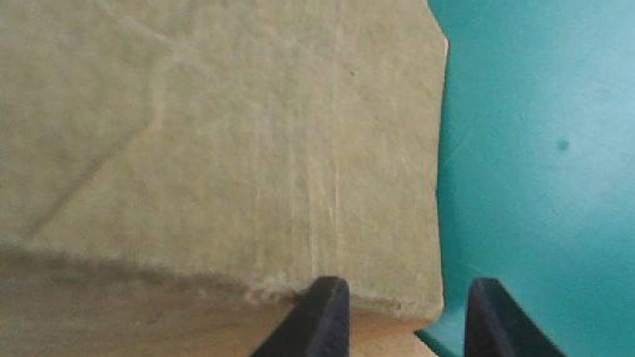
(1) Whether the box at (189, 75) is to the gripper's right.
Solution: no
